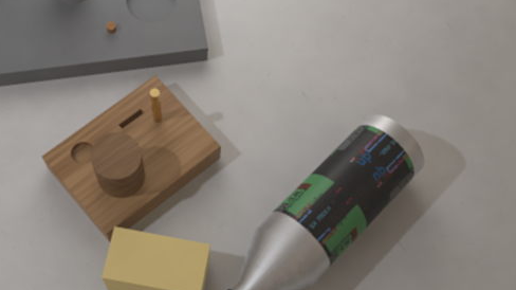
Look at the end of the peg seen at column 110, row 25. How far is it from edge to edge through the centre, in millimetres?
9 mm.
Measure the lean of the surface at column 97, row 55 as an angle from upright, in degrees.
89°.
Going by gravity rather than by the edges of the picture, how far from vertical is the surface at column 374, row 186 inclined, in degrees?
59°.
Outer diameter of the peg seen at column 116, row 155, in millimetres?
43 mm.
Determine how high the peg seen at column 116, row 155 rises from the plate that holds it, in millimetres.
46 mm.
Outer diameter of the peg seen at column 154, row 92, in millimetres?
8 mm.
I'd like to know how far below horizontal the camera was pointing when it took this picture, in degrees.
65°.
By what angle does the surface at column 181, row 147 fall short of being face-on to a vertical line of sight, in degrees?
0°.
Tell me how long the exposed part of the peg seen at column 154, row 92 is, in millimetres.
50 mm.
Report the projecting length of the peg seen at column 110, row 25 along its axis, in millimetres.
7 mm.
